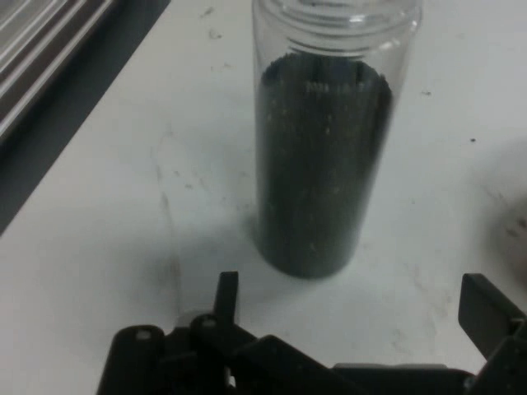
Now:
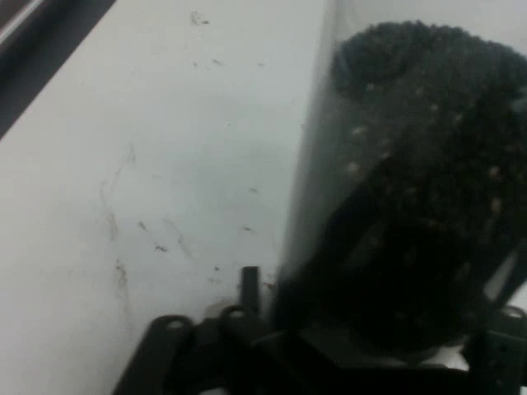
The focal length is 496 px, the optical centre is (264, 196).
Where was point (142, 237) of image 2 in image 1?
[177, 180]
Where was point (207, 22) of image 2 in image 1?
[220, 36]
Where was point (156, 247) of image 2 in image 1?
[186, 185]
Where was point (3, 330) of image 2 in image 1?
[97, 231]
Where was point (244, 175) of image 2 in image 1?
[243, 141]
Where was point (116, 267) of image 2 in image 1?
[162, 197]
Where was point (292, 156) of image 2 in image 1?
hidden
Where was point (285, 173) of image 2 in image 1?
hidden
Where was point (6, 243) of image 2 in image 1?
[94, 184]
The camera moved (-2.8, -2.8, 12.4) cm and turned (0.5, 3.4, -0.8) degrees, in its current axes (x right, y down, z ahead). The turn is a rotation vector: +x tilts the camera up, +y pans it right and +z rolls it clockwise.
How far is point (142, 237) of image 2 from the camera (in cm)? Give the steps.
Match in image 1: (177, 180)
Lens distortion: small
With the camera's turn undone = (177, 180) rotated by (-0.5, -3.4, 0.8) degrees = (147, 183)
Disparity in y = 183 − 237 = -54 px
Pixels from centre = 183 − 196 = -13 px
Depth = (focal length × move down − pixels from centre × move ahead) ÷ disparity = (496 × (-2.8) − (-13) × 12.4) ÷ (-54) = (-1388.8 − (-161.2)) ÷ (-54) = -1227.6 ÷ (-54) = 22.7 cm
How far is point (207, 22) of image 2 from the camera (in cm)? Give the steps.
Match in image 1: (220, 36)
Lens distortion: small
With the camera's turn undone = (220, 36) rotated by (-0.5, -3.4, 0.8) degrees = (193, 39)
Disparity in y = 39 − 22 = 17 px
Pixels from centre = 39 − 196 = -157 px
Depth = (focal length × move down − pixels from centre × move ahead) ÷ disparity = (496 × (-2.8) − (-157) × 12.4) ÷ 17 = (-1388.8 − (-1946.8)) ÷ 17 = 558 ÷ 17 = 32.8 cm
